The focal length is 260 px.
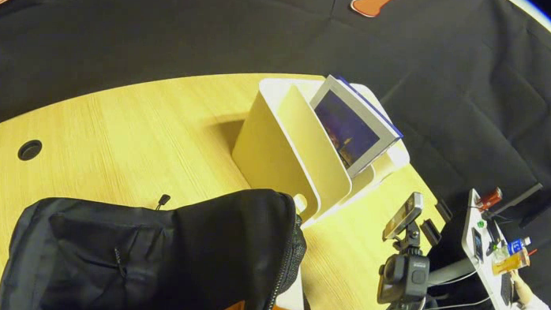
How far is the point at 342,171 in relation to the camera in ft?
1.304

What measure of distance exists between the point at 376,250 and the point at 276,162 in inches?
13.45

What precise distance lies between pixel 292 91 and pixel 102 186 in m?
0.379

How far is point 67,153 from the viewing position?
1.180 ft

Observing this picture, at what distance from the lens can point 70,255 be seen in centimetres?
21.6

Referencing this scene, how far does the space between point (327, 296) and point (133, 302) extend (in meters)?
0.328

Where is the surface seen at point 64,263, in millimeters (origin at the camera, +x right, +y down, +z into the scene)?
(-265, 135, 205)

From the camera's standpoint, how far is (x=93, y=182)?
34.7cm

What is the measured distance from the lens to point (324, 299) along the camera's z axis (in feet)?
1.221

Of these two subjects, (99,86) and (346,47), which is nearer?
(99,86)

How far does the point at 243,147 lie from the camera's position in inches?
18.17

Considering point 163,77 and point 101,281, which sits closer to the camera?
point 101,281

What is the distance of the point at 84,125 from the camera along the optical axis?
0.417 meters

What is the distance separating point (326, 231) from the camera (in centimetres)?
48.1

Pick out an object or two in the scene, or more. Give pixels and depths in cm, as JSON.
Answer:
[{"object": "table", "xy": [120, 133], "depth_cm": 43.7}, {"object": "bag", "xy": [120, 275], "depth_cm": 23.5}, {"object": "cream shelf", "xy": [294, 149], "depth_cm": 35.4}]

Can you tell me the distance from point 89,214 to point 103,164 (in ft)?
0.522

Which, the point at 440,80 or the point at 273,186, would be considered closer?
the point at 273,186

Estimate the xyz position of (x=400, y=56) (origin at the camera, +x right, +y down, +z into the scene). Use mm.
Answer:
(498, -479, 861)
